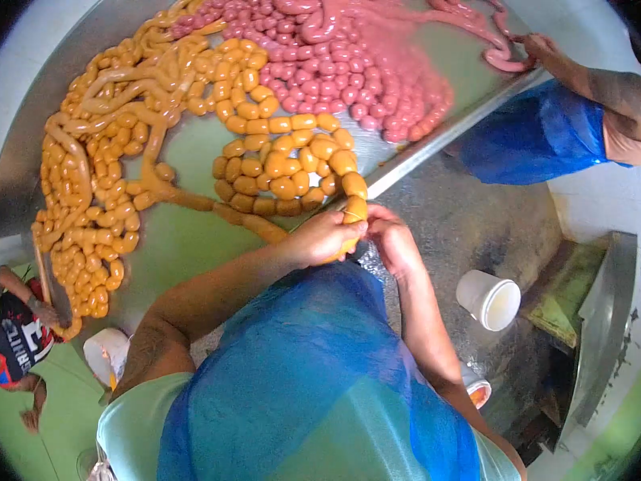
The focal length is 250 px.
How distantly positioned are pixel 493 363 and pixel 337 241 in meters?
2.262

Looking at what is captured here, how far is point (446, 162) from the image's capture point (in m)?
1.293

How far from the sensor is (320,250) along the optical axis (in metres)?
0.319

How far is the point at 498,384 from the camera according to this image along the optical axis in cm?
161.1

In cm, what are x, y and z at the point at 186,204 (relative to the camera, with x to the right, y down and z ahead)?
(-30.1, -8.1, 49.1)

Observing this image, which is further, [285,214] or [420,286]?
[285,214]

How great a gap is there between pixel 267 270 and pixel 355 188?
20.3 centimetres

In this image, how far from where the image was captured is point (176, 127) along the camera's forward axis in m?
0.479

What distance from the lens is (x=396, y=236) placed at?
1.197 feet

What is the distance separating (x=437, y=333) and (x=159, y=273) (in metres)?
0.642

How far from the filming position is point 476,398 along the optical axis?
1307mm

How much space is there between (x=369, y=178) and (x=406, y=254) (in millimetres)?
238

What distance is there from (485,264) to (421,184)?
77.6cm

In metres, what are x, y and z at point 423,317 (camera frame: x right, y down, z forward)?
(0.169, 0.126, 0.365)

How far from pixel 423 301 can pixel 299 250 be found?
21.9 cm

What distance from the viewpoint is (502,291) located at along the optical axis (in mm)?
1093

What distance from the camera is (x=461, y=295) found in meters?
1.376

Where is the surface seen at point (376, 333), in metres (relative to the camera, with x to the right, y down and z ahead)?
(0.073, 0.121, 0.299)

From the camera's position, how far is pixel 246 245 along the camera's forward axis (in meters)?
0.511

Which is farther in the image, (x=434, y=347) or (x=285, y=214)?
(x=285, y=214)
